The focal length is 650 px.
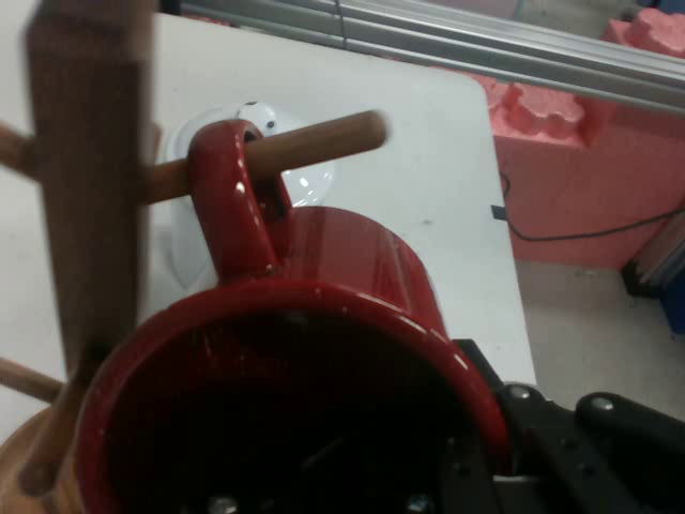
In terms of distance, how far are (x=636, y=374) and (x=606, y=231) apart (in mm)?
293

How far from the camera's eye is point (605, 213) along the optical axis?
1311mm

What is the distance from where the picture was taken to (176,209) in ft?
1.402

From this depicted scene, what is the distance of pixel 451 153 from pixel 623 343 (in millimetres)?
899

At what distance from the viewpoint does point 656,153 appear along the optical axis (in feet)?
3.886

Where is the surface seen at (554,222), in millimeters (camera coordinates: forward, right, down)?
(1322, 430, -69)

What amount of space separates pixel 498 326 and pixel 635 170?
0.841 metres

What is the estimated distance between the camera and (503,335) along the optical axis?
1.690 feet

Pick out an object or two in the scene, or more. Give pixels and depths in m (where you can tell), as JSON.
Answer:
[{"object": "white teapot", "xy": [191, 230], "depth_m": 0.425}, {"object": "wooden peg", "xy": [321, 139]}, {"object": "post", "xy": [90, 171]}, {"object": "red mug", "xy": [321, 363]}]

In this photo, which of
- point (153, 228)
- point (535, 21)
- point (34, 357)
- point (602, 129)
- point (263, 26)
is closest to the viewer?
point (34, 357)

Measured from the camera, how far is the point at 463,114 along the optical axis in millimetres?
694

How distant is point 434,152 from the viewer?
0.643 m

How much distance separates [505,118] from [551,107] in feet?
0.261

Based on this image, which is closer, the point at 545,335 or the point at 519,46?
the point at 519,46

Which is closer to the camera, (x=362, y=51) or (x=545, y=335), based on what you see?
(x=362, y=51)

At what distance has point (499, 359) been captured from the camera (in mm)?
500

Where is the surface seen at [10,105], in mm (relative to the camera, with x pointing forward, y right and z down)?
(564, -288, -130)

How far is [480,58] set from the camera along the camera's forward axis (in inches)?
37.32
